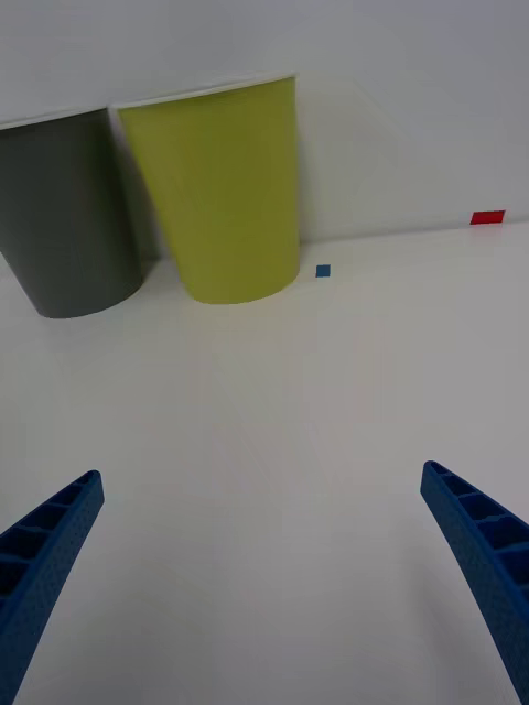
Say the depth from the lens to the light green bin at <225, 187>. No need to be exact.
18in.
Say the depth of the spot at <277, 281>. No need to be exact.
21in.
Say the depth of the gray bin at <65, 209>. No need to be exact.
19in.
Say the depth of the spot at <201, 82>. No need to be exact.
21in.
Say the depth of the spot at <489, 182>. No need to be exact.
24in.
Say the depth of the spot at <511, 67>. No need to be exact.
20in.
